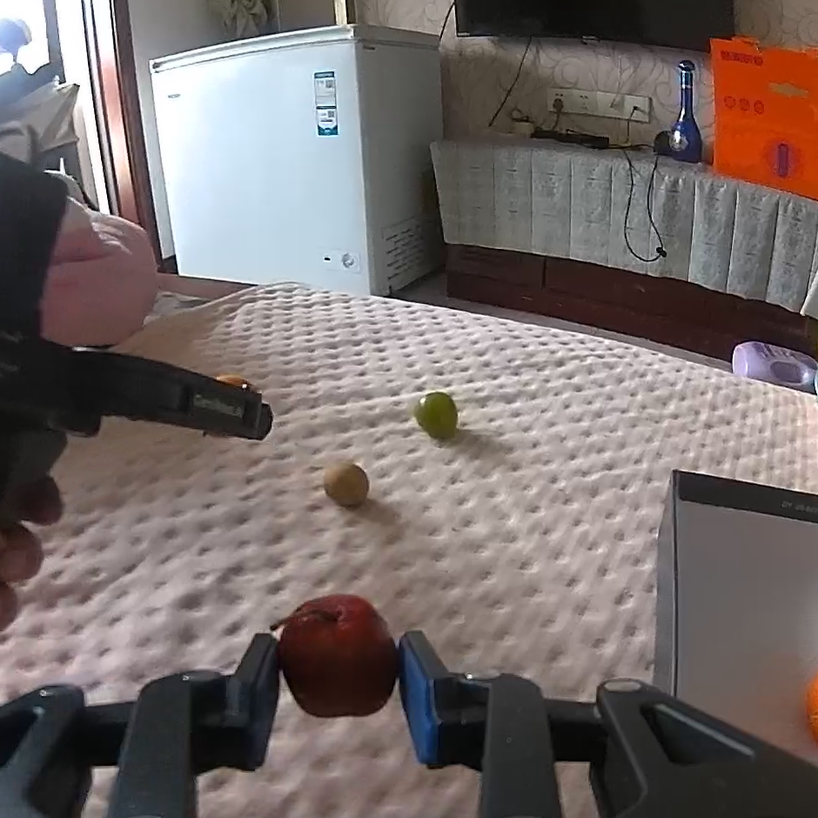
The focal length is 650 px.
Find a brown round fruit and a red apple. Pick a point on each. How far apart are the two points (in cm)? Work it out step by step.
Brown round fruit: pixel (346, 483), depth ≈ 34.2 cm
Red apple: pixel (336, 644), depth ≈ 12.7 cm
Gap across the image ≈ 3.5 cm
Depth gap = 34.2 − 12.7 = 21.5 cm
Distance = √(gap across the image² + depth gap²) = √(3.5² + 21.5²) = 21.8 cm
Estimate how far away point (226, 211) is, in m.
1.98
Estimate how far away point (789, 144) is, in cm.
110.8
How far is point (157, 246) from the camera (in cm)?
230.4
